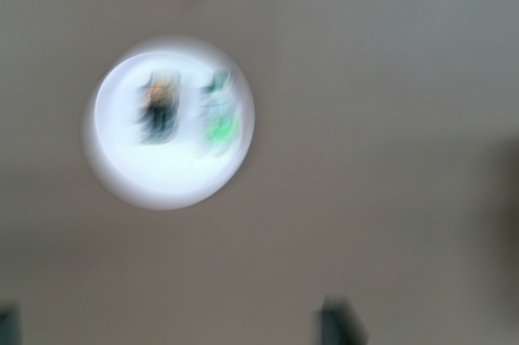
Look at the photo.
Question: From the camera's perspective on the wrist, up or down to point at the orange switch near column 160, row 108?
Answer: up

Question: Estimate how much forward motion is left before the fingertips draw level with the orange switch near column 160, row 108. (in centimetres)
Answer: approx. 42.0 cm

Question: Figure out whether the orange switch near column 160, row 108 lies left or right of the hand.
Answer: left

